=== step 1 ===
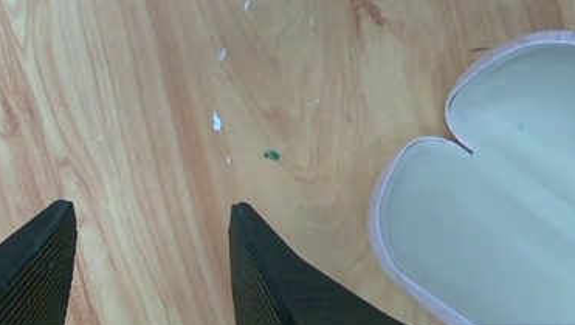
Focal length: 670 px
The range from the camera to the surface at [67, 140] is 25.5 centimeters.
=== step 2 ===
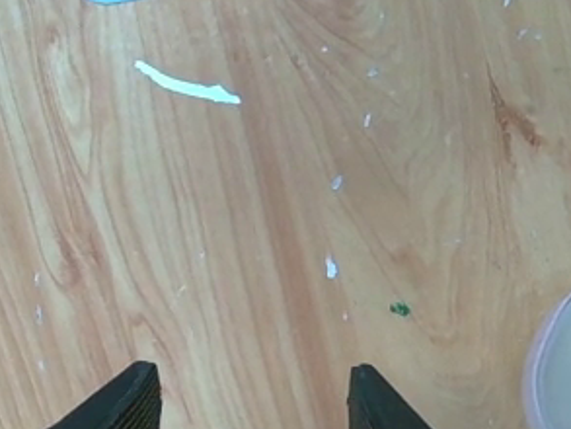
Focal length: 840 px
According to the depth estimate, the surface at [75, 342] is 26.6 centimeters from the camera.
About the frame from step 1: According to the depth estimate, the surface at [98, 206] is 26.1 centimeters from the camera.
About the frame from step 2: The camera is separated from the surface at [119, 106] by 26.3 centimeters.
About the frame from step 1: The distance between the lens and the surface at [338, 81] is 26.3 centimeters.
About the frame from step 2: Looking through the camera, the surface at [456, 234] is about 25.9 centimeters away.
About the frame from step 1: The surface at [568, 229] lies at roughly 27.8 centimeters from the camera.
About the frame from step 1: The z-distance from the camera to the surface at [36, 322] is 10.4 centimeters.
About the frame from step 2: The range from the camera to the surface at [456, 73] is 25.7 centimeters.
